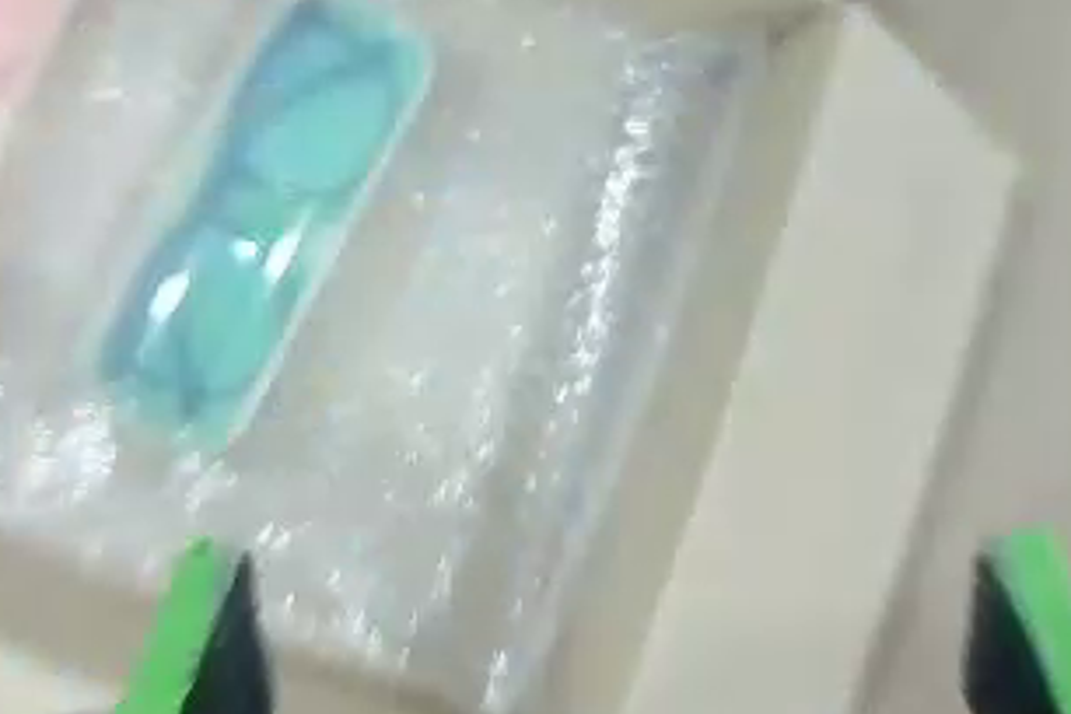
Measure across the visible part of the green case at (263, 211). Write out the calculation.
Actual size ≈ 15.4 cm
Endpoints: (150, 417), (377, 6)
Size in pixels = √((377 − 150)² + (417 − 6)²) = 470 px
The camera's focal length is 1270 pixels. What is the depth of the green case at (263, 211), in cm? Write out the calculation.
Depth = focal length × actual size / size in pixels = 1270 × 15.4 / 470 = 41.6 cm
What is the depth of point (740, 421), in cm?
34.3
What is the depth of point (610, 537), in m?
0.379
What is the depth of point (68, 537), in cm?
40.3
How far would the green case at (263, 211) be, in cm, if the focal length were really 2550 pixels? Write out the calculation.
Depth = focal length × actual size / size in pixels = 2550 × 15.4 / 470 = 83.6 cm
